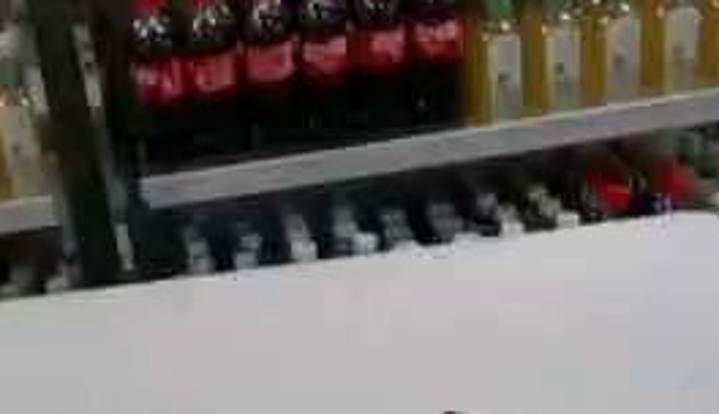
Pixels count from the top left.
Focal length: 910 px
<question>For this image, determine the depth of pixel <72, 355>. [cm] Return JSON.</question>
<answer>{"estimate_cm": 54.9}</answer>
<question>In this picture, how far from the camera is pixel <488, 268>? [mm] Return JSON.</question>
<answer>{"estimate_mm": 621}</answer>
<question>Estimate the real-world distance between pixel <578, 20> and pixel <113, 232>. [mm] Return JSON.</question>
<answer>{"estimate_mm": 635}</answer>
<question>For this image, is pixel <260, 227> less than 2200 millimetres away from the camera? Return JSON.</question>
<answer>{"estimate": true}</answer>
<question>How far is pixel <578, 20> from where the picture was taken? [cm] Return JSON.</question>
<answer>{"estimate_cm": 118.0}</answer>
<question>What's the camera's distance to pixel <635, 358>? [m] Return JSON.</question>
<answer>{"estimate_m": 0.494}</answer>
